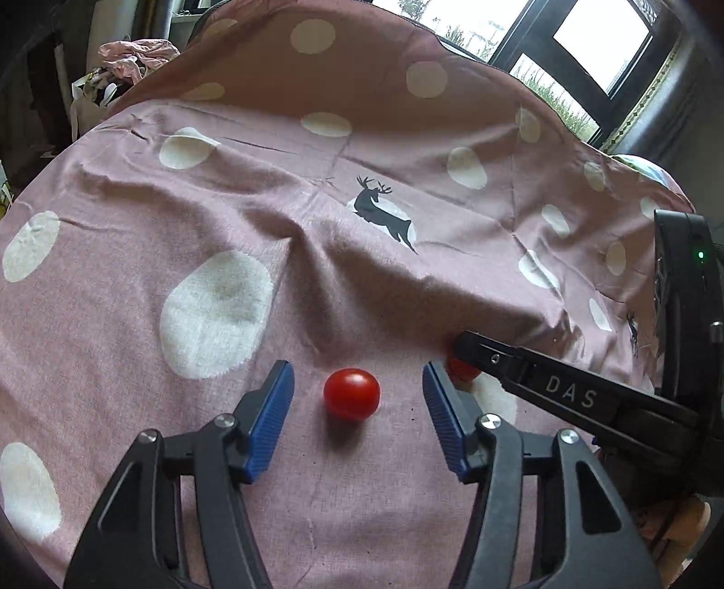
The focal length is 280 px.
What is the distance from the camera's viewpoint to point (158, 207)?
0.15 m

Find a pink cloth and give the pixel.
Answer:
(316, 281)

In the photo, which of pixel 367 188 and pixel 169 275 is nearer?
pixel 169 275

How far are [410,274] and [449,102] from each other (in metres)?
0.34

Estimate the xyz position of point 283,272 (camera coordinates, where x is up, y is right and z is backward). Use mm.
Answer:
(12, -41, -142)

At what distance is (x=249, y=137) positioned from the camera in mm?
243

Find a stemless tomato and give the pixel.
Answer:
[351,394]

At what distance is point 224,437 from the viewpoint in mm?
67

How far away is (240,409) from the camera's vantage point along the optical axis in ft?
0.27

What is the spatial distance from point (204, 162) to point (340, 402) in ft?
0.70

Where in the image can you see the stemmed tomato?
(461,369)

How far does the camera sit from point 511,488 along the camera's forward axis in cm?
4.6

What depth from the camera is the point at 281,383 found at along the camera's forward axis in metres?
0.10

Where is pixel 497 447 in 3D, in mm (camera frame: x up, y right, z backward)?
(-41, 37, -61)

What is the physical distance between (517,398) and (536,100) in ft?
1.67

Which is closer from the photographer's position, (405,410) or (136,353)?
(136,353)

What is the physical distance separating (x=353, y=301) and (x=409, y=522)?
0.433 feet

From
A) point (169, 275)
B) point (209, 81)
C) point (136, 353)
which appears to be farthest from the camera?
point (209, 81)

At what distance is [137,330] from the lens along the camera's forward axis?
0.11 meters

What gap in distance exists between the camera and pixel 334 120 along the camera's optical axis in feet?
1.05
